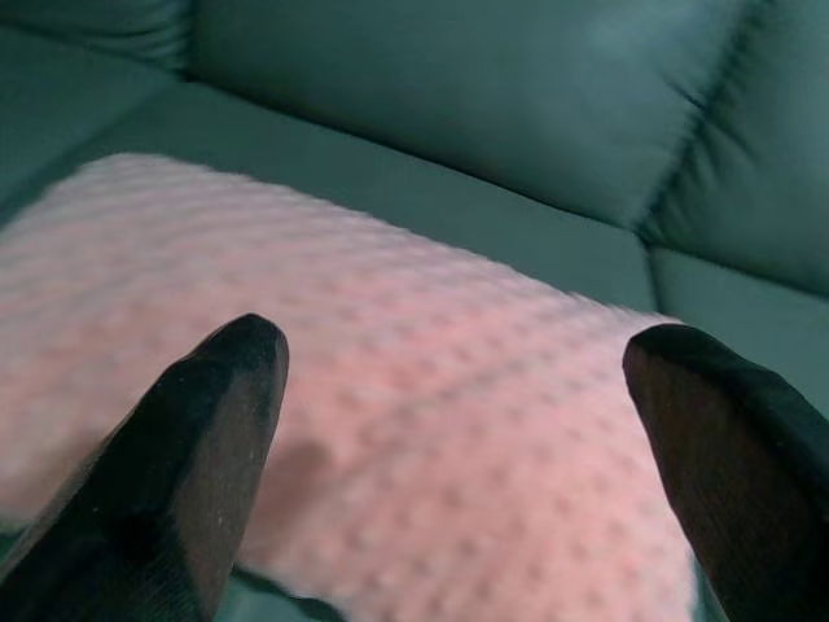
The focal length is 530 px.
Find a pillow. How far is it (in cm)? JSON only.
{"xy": [390, 376], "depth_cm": 22.7}
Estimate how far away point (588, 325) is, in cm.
29.6
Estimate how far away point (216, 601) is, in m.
0.075
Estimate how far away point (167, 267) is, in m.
0.244
